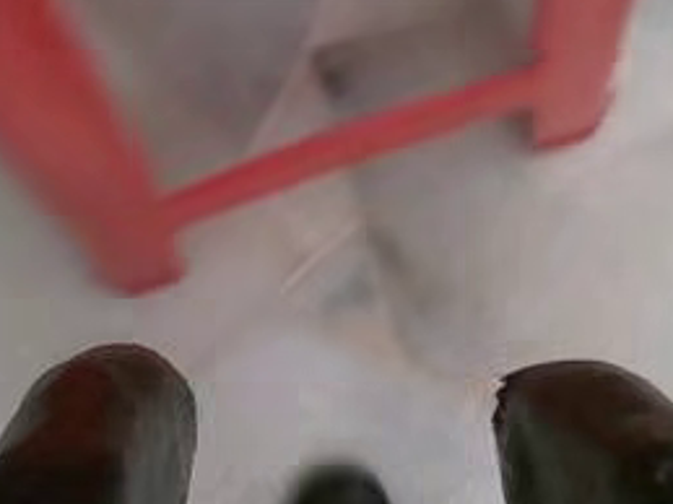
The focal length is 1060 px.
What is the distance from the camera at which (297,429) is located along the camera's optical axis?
65.1 centimetres

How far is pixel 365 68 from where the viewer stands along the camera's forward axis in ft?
2.239

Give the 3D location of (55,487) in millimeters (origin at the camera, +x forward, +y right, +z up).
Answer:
(68, -19, -16)

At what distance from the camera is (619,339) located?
0.653 metres

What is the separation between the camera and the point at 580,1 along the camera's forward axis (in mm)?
466

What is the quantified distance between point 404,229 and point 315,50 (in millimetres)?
130

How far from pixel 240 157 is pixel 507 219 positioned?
0.574 ft

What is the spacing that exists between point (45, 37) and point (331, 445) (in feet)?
1.231

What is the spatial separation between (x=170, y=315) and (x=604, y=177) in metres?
0.287

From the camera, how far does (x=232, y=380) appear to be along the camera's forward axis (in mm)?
657

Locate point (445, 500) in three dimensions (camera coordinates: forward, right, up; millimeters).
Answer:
(642, 66, -154)

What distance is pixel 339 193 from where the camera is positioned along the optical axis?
2.202 feet

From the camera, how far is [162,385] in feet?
0.302

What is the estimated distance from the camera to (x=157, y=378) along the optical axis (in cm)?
9.1

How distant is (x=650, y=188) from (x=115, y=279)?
13.23 inches

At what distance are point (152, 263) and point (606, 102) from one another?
283 millimetres

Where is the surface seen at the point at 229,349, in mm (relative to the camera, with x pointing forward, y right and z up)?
(660, -70, -62)

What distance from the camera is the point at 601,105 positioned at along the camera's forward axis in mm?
626
